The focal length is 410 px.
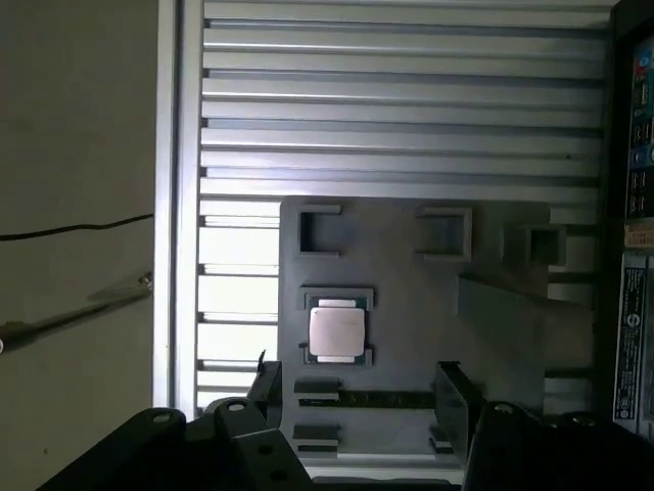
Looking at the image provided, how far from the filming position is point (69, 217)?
3.766 ft

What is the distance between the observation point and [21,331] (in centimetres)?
45.3

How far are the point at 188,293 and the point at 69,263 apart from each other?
1031 mm

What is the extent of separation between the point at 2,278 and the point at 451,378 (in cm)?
140.7

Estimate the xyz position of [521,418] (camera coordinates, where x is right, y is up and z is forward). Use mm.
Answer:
(50, -43, 103)

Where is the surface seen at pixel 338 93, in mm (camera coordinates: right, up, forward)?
(9, 127, 326)

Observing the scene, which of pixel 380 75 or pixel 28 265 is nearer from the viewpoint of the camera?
pixel 380 75

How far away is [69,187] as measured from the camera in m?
1.146

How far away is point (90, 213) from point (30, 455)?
2.464ft

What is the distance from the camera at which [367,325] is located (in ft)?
1.069

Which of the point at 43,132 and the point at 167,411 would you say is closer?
the point at 167,411

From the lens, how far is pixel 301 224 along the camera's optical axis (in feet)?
0.962

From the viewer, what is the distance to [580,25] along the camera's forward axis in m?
0.322

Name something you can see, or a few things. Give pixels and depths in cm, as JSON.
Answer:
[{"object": "small silvery square cpu", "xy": [336, 330], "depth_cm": 31.1}]

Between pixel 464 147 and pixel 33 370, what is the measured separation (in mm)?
1358

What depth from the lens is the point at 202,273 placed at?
333 mm

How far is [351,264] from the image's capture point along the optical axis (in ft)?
1.063
